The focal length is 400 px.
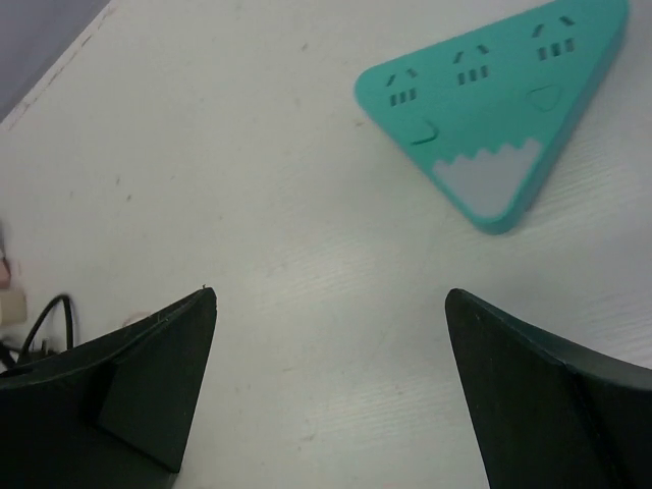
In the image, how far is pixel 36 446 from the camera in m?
0.062

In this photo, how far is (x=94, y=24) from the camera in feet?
1.444

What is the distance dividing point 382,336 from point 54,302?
0.431 m

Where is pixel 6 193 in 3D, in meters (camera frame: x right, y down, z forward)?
(-0.453, -0.080, 0.547)

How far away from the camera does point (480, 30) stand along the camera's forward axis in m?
0.224

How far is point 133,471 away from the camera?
0.090m

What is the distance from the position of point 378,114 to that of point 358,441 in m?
0.240

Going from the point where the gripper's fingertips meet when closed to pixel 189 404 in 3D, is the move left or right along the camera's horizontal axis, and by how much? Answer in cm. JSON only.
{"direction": "left", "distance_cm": 4.3}

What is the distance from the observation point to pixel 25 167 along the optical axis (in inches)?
20.50

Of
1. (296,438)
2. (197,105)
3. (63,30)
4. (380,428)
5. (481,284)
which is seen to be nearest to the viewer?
(481,284)

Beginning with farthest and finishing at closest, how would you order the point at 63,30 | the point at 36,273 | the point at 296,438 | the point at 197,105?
the point at 36,273
the point at 63,30
the point at 197,105
the point at 296,438

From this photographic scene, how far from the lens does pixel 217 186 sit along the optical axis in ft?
1.194

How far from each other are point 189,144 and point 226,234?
0.097 meters

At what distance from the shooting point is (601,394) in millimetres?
63

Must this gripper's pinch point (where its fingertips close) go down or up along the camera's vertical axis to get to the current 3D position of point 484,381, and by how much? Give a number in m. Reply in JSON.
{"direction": "down", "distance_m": 0.019}

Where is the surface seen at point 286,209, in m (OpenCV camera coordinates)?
(-0.039, -0.034, 0.330)

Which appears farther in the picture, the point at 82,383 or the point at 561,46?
the point at 561,46

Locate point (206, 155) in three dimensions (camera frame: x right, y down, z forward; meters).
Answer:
(-0.118, -0.088, 0.369)

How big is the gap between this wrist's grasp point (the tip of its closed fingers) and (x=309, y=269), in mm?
173

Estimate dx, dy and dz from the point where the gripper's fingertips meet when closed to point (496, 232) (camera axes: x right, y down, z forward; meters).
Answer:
(0.100, -0.029, 0.093)

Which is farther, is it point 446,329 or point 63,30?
point 63,30

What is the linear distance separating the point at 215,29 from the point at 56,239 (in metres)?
0.332

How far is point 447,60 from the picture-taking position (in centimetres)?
23.1

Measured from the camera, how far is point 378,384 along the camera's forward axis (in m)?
0.298

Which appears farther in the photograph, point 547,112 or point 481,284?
point 481,284

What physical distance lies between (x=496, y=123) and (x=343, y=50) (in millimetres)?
143

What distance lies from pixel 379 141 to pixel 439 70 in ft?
0.225
